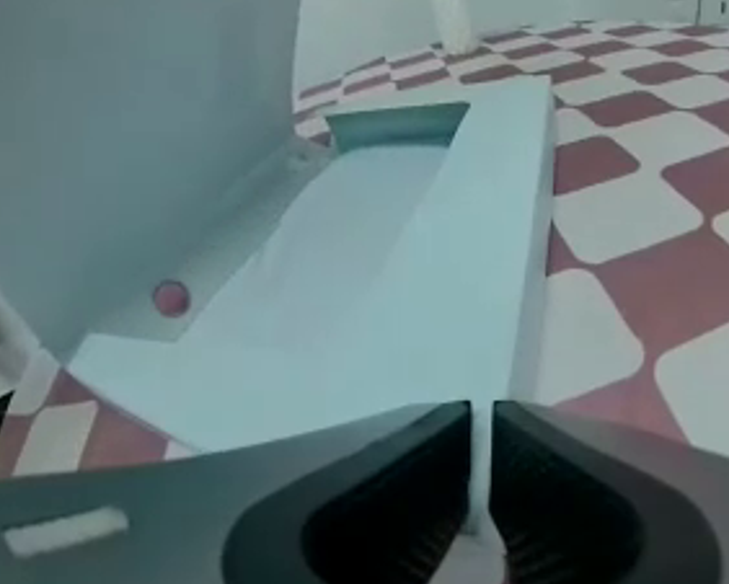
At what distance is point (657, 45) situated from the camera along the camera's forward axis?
0.354 metres

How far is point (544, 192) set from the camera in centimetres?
19.3

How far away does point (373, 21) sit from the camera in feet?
3.173

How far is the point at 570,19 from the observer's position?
97.5 cm

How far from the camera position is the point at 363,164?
1.192 feet

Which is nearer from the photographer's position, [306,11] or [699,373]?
[699,373]

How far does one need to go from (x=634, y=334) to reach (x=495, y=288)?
8.4cm

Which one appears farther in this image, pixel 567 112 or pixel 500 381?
pixel 567 112

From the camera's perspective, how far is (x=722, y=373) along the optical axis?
12.7 centimetres

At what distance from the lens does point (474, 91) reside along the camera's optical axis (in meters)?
0.281

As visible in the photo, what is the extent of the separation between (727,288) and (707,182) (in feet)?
0.324

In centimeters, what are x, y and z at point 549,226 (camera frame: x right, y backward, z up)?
(11.2, -21.9, 3.9)

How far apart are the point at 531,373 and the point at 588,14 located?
1350 millimetres

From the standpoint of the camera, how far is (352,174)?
1.156 ft

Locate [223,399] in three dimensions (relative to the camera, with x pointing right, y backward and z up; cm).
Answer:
(-5.6, -16.0, -4.2)

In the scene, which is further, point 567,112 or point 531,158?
point 567,112

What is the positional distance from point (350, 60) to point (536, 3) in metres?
0.640
